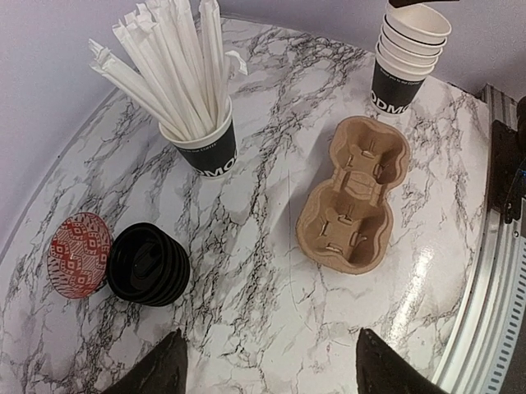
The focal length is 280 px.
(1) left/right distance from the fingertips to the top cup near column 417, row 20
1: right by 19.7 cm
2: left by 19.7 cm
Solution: 1
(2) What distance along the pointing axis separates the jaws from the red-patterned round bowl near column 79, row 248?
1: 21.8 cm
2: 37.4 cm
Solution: 1
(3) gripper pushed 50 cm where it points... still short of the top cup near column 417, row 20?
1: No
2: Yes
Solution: 1
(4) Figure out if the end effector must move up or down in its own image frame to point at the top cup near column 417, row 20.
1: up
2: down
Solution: 1
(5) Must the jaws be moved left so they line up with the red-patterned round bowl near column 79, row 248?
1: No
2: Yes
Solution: 2
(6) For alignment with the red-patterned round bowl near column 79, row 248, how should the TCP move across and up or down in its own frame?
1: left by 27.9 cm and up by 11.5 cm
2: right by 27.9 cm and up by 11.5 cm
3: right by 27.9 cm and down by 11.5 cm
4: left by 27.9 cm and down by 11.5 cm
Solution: 4
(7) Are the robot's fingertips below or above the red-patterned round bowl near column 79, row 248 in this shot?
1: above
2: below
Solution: 2
